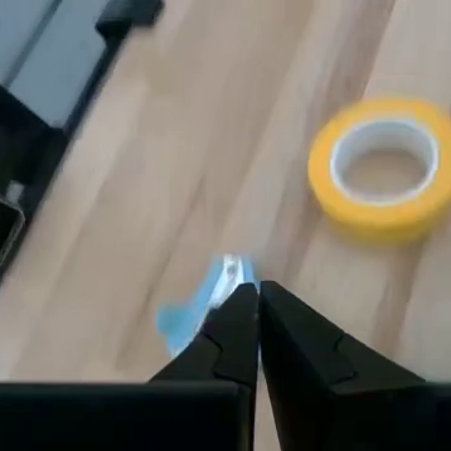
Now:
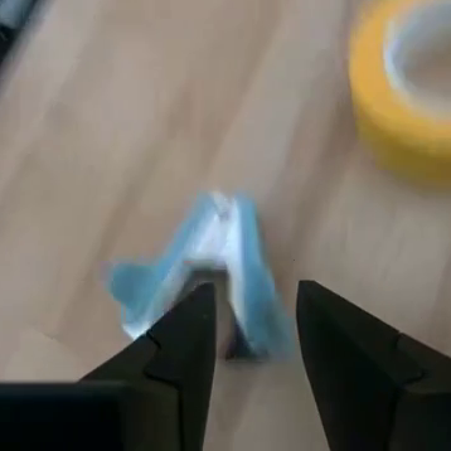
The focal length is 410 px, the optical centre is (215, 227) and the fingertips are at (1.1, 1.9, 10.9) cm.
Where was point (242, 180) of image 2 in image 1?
[244, 246]
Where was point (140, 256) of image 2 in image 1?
[176, 301]
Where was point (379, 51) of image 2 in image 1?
[328, 162]
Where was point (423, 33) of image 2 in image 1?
[356, 149]
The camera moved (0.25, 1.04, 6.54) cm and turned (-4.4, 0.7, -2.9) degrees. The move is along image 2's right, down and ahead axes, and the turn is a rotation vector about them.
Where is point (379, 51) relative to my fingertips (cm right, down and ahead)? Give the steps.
Match in image 1: (328, 162)
Lens distortion: small
Without the rotation = (328, 162) rotated by (4.4, -0.7, 2.9) degrees = (328, 135)
Disparity in y = 135 − 51 = 84 px
Pixels from centre = 135 − 227 = -92 px
Depth = (focal length × move down − pixels from centre × move ahead) ÷ disparity = (410 × 1.04 − (-92) × 6.54) ÷ 84 = (426.4 − (-601.68)) ÷ 84 = 1028.08 ÷ 84 = 12.2 cm
Right of the camera = (x − centre x) × depth ÷ focal length = (379 − 215) × 12.2 ÷ 410 = 4.9 cm
Down from the camera = (y − centre y) × depth ÷ focal length = (51 − 227) × 12.2 ÷ 410 = -5.2 cm
Offset = (right, down, depth) − fingertips = (4.9, -5.2, 12.2) − (1.1, 1.9, 10.9) = (3.8, -7.1, 1.3) cm
Between the fingers? no
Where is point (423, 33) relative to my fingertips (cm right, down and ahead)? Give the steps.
Match in image 1: (356, 149)
Lens distortion: small
Without the rotation = (356, 149) rotated by (4.4, -0.7, 2.9) degrees = (357, 124)
Disparity in y = 124 − 33 = 91 px
Pixels from centre = 124 − 227 = -103 px
Depth = (focal length × move down − pixels from centre × move ahead) ÷ disparity = (410 × 1.04 − (-103) × 6.54) ÷ 91 = (426.4 − (-673.62)) ÷ 91 = 1100.02 ÷ 91 = 12.1 cm
Right of the camera = (x − centre x) × depth ÷ focal length = (423 − 215) × 12.1 ÷ 410 = 6.1 cm
Down from the camera = (y − centre y) × depth ÷ focal length = (33 − 227) × 12.1 ÷ 410 = -5.7 cm
Offset = (right, down, depth) − fingertips = (6.1, -5.7, 12.1) − (1.1, 1.9, 10.9) = (5.0, -7.6, 1.2) cm
Between the fingers? no
